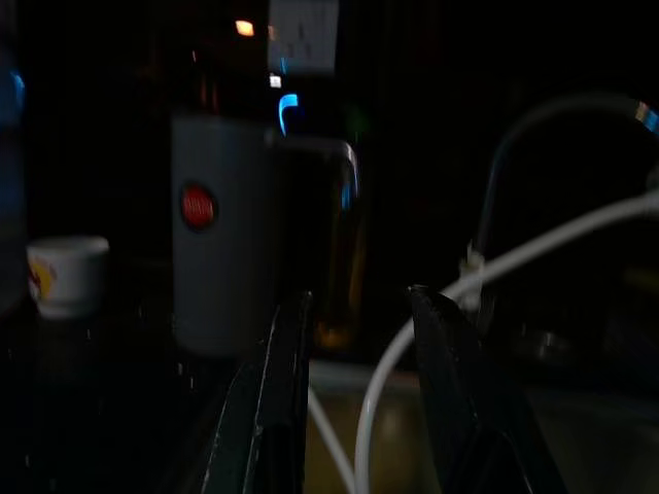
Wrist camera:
Where along the depth axis is the grey canister at column 217, row 248, counting from the camera, in millimetres?
410
Find the depth of the surface at column 487, row 179. Measure in millimetres.
453
Give me the range from the camera to the surface at column 328, row 142. Measure in millimetres.
360
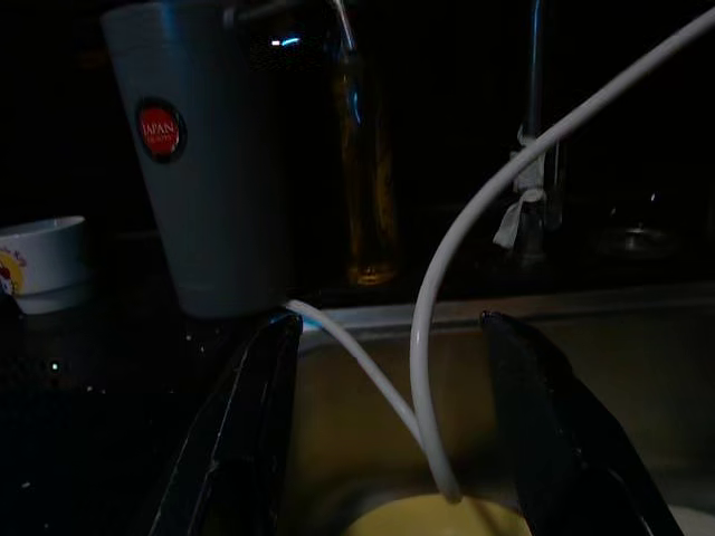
Where along the depth axis is the amber bottle at column 369, row 178, counting from the camera, in millimetres?
403
Find the depth of the hose at column 420, row 335. Measure in millimetres.
258
Give me the range from the camera to the grey cup at column 212, row 169. Measure in millimetres.
345
